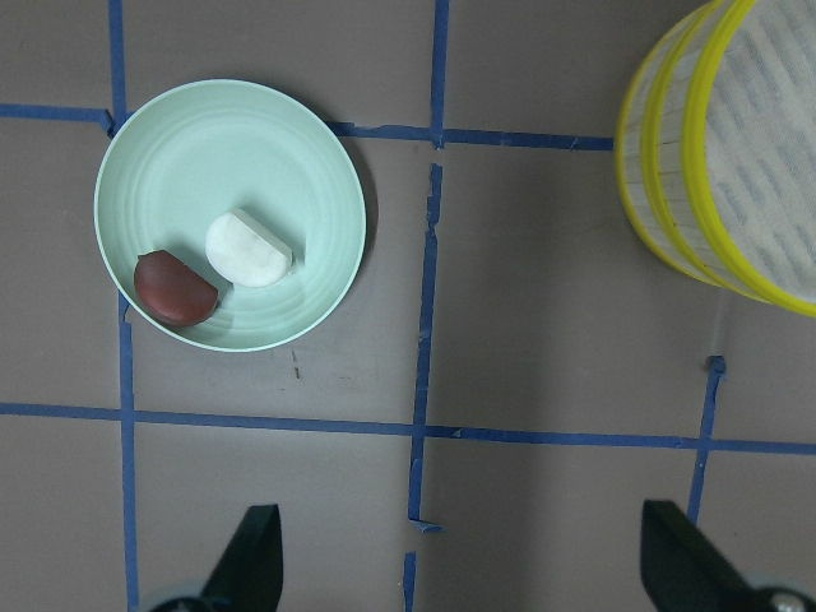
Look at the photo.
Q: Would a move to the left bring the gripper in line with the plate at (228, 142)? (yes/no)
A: yes
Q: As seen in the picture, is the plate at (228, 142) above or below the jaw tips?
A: above
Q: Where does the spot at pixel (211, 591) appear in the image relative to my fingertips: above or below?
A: below
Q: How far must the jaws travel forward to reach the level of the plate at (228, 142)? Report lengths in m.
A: 0.304 metres
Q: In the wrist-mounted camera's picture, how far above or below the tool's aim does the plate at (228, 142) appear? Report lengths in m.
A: up 0.149 metres
